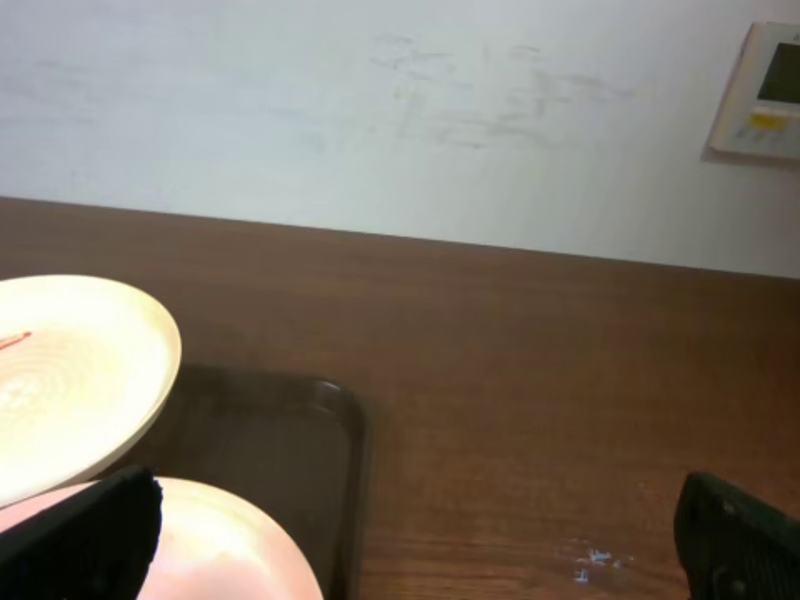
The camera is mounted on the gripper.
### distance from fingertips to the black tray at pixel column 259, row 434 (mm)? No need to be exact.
262 millimetres.

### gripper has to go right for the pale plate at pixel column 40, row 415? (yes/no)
No.

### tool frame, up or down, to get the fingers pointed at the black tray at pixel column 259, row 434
Down.

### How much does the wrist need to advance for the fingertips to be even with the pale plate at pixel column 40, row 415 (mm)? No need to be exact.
179 millimetres.

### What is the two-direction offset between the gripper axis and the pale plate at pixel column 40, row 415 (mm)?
Left: 217 millimetres, then down: 119 millimetres.

